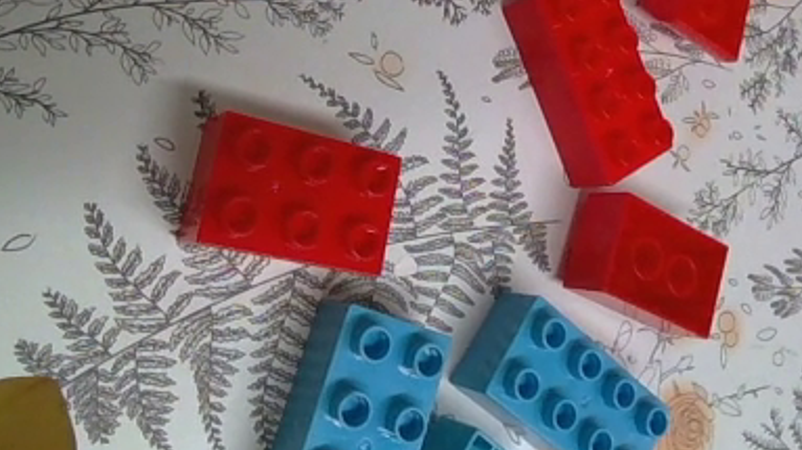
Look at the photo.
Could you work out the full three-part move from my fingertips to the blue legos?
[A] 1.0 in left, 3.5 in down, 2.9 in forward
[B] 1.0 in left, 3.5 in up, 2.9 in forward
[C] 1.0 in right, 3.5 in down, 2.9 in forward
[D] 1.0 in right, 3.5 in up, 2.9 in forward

A

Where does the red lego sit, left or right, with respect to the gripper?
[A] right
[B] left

B

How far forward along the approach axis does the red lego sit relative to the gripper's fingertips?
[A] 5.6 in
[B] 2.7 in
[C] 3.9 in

C

